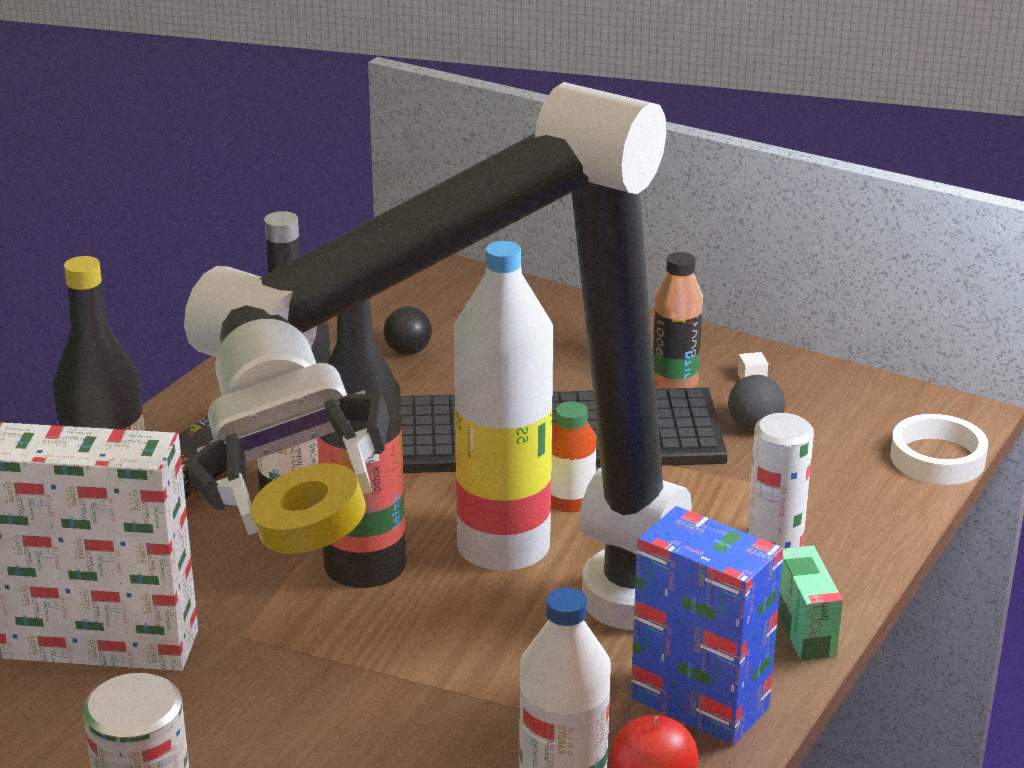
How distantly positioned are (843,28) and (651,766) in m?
3.184

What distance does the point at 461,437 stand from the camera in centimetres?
178.6

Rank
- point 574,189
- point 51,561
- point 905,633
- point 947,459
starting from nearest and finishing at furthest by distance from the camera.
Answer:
point 574,189
point 51,561
point 947,459
point 905,633

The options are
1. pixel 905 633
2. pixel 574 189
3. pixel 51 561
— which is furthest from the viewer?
pixel 905 633

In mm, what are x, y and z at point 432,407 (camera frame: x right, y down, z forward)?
(-82, 24, 2057)

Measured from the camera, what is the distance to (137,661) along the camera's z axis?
1709 mm

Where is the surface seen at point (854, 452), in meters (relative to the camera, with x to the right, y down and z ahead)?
(0.347, 0.069, 2.011)

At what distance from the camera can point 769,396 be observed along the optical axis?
2.011 meters

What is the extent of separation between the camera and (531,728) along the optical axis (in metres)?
1.503

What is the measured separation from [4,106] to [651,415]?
3.182 meters

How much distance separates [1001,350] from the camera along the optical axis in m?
2.069

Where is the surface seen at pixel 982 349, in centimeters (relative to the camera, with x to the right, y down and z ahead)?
(49.3, -3.6, 208.0)

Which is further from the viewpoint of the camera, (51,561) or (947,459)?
(947,459)

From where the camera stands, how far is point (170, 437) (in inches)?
64.76

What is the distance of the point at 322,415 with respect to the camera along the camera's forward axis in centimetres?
135.9

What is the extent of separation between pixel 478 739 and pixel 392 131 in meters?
0.934

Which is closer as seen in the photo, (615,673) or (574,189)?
(574,189)

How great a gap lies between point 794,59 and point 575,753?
3.240 meters

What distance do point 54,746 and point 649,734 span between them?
490 millimetres

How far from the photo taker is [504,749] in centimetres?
162.5

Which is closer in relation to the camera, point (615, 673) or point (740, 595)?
point (740, 595)

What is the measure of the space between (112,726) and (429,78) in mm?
1029

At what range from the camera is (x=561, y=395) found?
2.073m
